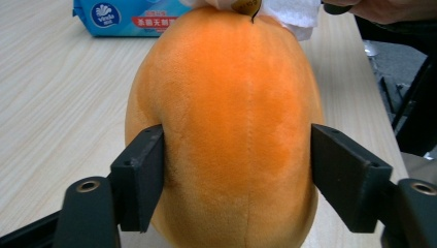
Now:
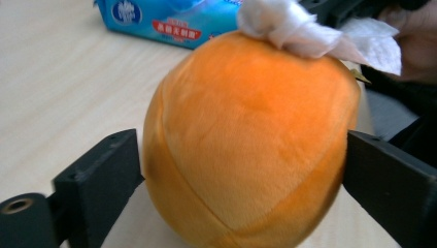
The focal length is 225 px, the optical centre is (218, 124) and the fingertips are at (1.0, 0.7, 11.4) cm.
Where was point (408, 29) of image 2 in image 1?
out of view
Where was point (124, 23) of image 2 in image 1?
[105, 25]
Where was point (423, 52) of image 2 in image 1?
out of view
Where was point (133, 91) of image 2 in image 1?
[126, 89]
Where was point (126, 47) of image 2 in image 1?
[113, 49]
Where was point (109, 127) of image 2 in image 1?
[109, 127]
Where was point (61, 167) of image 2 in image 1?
[72, 171]
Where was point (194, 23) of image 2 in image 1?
[171, 10]
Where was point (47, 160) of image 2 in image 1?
[59, 167]
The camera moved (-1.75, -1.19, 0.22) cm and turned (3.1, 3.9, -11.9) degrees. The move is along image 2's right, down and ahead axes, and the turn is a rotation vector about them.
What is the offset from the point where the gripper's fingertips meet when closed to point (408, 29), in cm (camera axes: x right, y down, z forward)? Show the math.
Match in image 1: out of view, so can't triangulate
Depth by eye ≈ 13.7 cm
Right of the camera = (x - centre x) * depth / focal length = (408 - 218) * 13.7 / 225 = 11.6 cm
Down from the camera = (y - centre y) * depth / focal length = (29 - 124) * 13.7 / 225 = -5.8 cm
Offset = (right, down, depth) - fingertips = (11.6, -5.8, 13.7) - (1.0, 0.7, 11.4) = (10.6, -6.5, 2.3) cm
Is that point where the fingertips would close? no
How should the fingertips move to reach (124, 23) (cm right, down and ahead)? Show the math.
Match in image 1: (105, 25)
Lens distortion: small
Corrected for the turn = (105, 25) rotated by (-3.1, -3.9, 11.9) degrees = (111, 13)
Disparity in x = 111 - 124 = -13 px
Pixels from centre = 111 - 218 = -107 px
Depth = (focal length * move right - pixels from centre * move ahead) / disparity = (225 * (-1.75) - (-107) * 0.22) / (-13) = (-393.75 - (-23.54)) / (-13) = -370.21 / (-13) = 28.5 cm
Right of the camera ≈ -12.1 cm
Down from the camera ≈ -12.9 cm
Offset = (right, down, depth) - fingertips = (-12.1, -12.9, 28.5) - (1.0, 0.7, 11.4) = (-13.1, -13.6, 17.1) cm
Is that point where the fingertips would close? no
